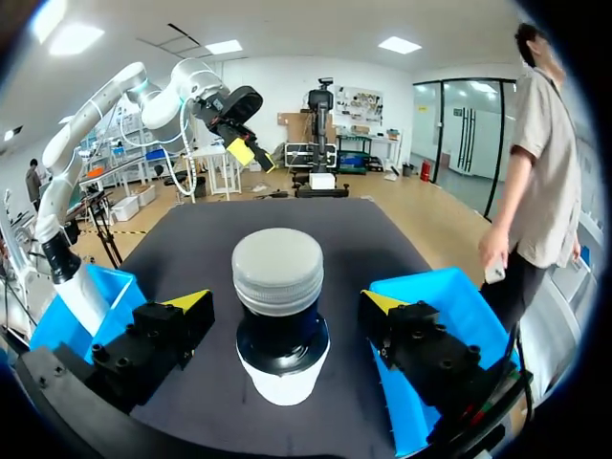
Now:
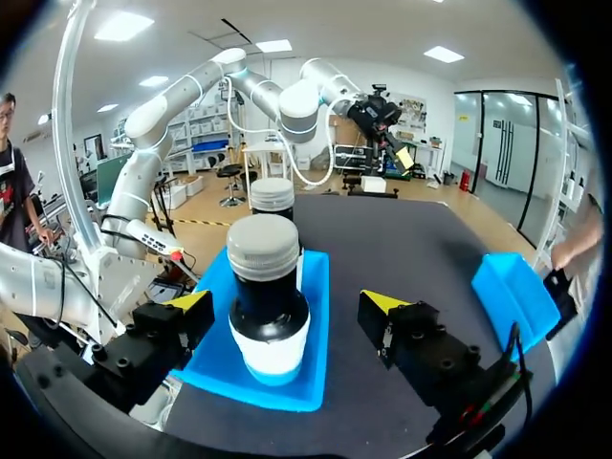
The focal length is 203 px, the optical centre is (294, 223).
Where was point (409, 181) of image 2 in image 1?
[365, 175]
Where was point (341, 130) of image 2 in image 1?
[291, 128]
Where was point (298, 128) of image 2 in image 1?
[165, 138]
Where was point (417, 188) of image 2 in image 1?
[373, 182]
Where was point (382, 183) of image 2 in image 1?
[330, 179]
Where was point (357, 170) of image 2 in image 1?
[306, 168]
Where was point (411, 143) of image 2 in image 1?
[366, 137]
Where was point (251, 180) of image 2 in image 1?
[199, 186]
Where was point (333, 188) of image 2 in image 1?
[283, 188]
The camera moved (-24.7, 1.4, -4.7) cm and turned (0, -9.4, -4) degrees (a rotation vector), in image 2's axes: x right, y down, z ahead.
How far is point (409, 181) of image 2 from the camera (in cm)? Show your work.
Match in image 1: (365, 175)
Lens distortion: too large to triangulate
Depth: about 350.8 cm
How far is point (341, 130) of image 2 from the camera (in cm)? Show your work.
Match in image 1: (291, 128)
Lens distortion: too large to triangulate
Depth: about 373.1 cm
